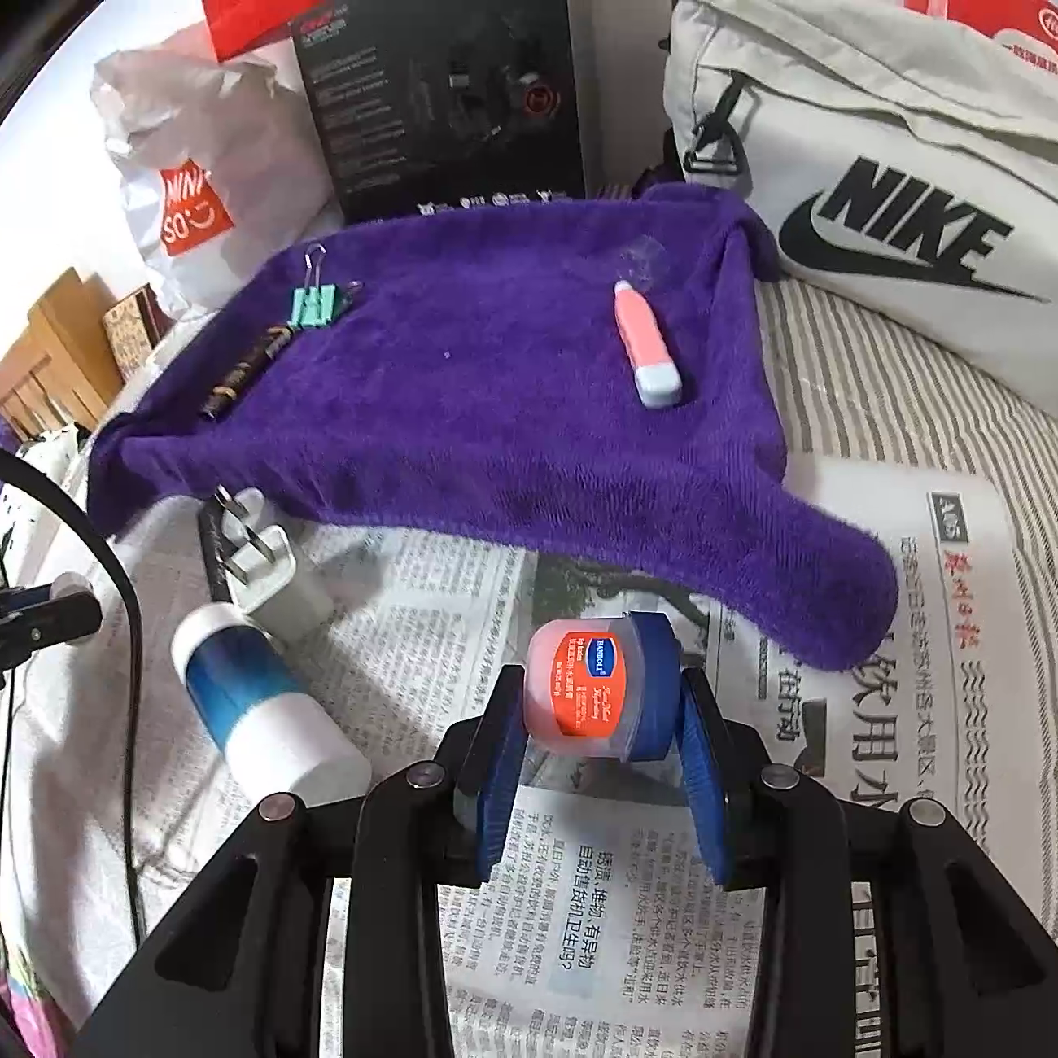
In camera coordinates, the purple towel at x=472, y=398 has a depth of 19.8 centimetres.
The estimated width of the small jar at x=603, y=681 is 3.5 centimetres.
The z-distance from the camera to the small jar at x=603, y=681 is 10.6 centimetres.
